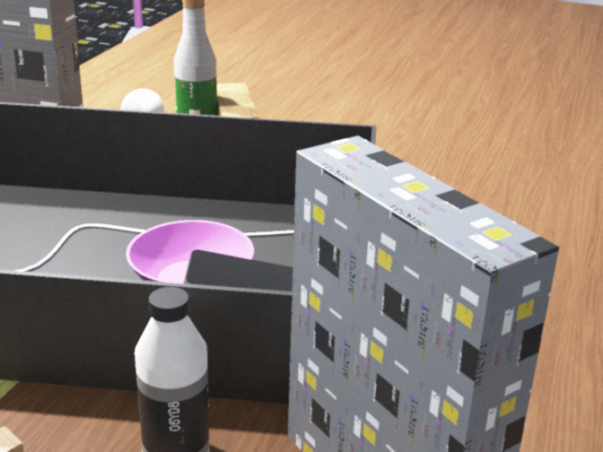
The bottle located at (172, 378) has a depth from the camera of 68.4 cm.
Relative to the camera, the box located at (408, 309) sits at a depth of 58.8 cm.
The range from the camera to the bowl located at (176, 245) is 103.2 cm.
